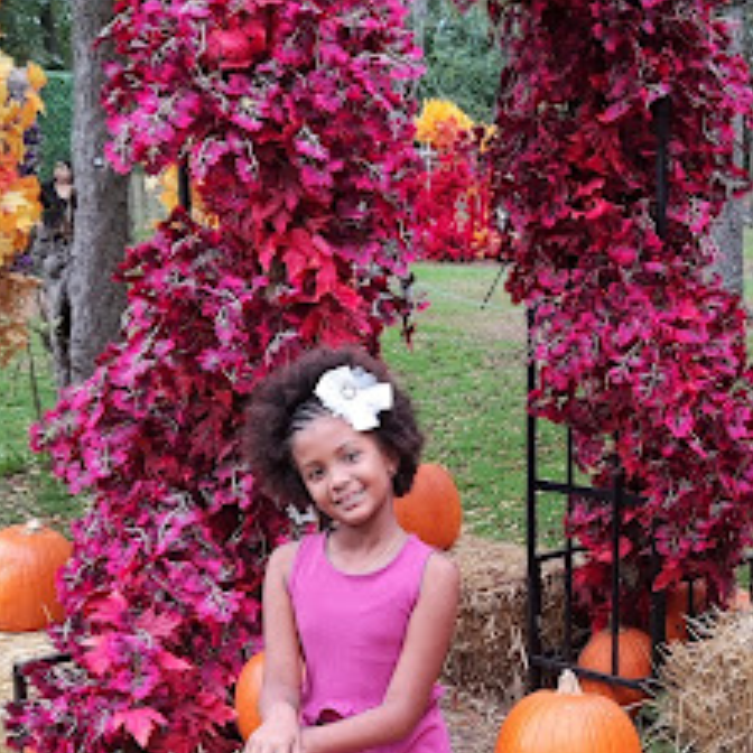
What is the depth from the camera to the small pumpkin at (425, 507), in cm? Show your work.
Opposite edges: (434, 462), (434, 548)
Actual size across the line of sight ≈ 31.6 cm
Apparent size = 548 − 462 = 86 px
Focal length ≈ 1480 px
Distance from the camera = focal length × actual size / apparent size = 1480 × 31.6 / 86 = 543.8 cm
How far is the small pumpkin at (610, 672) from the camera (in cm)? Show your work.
Opposite edges: (623, 626), (623, 707)
Actual size across the line of sight ≈ 26.8 cm
Apparent size = 707 − 626 = 81 px
Distance from the camera = focal length × actual size / apparent size = 1480 × 26.8 / 81 = 489.7 cm
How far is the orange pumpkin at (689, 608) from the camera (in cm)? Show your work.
Opposite edges: (682, 581), (682, 642)
Actual size across the line of sight ≈ 20.4 cm
Apparent size = 642 − 581 = 61 px
Distance from the camera = focal length × actual size / apparent size = 1480 × 20.4 / 61 = 495.0 cm
